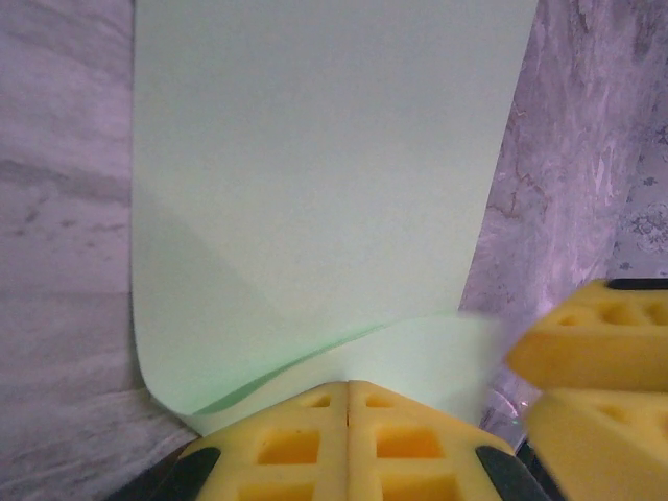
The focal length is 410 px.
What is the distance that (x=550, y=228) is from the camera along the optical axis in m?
0.218

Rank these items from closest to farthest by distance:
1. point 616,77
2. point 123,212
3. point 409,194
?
point 123,212 → point 409,194 → point 616,77

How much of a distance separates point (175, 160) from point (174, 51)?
0.042ft

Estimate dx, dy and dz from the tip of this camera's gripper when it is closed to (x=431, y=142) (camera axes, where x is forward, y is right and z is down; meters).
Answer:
(0.007, 0.021, -0.062)

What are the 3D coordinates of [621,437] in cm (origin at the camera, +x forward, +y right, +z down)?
(8.4, 5.9, 3.9)

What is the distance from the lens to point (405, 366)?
0.116m

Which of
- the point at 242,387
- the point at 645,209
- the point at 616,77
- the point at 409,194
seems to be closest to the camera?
the point at 242,387

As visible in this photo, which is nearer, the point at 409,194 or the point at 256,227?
the point at 256,227

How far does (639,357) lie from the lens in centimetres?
11.0

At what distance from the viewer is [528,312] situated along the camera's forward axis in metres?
0.227

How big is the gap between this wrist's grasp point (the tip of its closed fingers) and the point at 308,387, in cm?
1.4

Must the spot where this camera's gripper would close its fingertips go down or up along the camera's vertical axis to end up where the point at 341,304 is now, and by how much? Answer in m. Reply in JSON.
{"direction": "up", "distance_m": 0.024}

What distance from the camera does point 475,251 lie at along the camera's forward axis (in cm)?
14.1

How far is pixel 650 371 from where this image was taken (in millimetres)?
111

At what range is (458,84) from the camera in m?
0.104

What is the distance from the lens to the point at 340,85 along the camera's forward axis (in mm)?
72

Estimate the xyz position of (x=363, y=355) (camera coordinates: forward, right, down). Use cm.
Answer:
(9.8, 0.6, 2.5)

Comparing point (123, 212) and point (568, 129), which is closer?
point (123, 212)

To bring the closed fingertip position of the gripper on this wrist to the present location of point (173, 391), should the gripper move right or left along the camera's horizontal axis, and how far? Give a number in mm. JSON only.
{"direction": "left", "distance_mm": 26}

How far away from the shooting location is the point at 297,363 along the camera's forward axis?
3.17 inches

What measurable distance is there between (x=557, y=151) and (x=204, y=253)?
18.8 cm

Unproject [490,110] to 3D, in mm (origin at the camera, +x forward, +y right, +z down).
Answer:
(122, 45, -42)

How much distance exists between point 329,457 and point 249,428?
0.016m

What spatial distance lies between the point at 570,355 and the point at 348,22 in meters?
0.103

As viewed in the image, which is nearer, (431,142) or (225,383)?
(225,383)

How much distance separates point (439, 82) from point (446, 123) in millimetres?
11

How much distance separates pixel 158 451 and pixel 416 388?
0.272 feet
